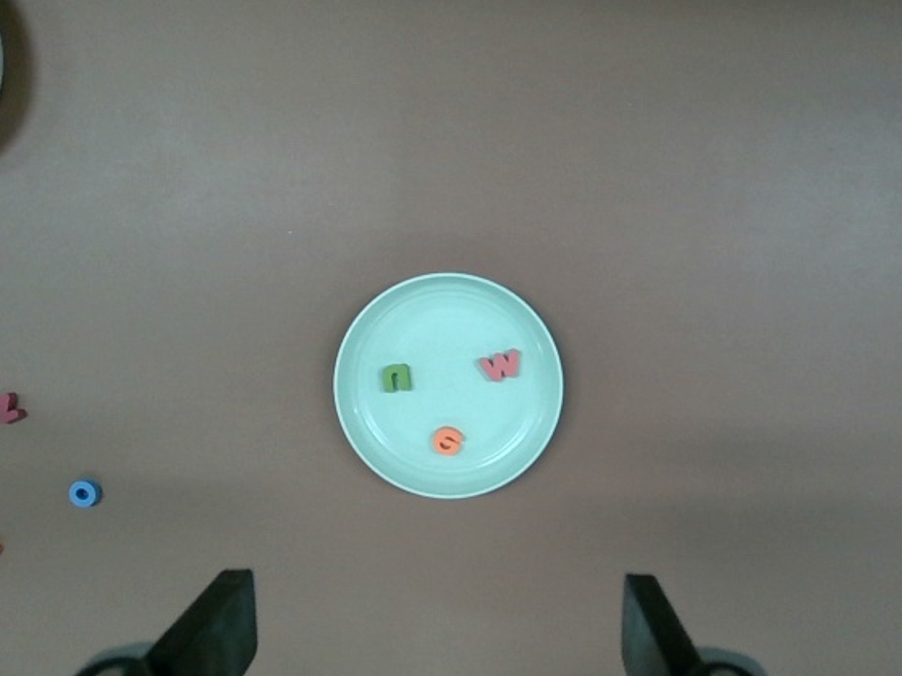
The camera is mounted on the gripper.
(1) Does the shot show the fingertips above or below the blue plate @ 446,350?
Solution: below
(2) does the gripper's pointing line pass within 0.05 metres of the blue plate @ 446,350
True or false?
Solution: true
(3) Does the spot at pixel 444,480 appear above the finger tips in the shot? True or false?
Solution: true
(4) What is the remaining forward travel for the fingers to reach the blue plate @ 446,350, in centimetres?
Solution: 39.9 centimetres
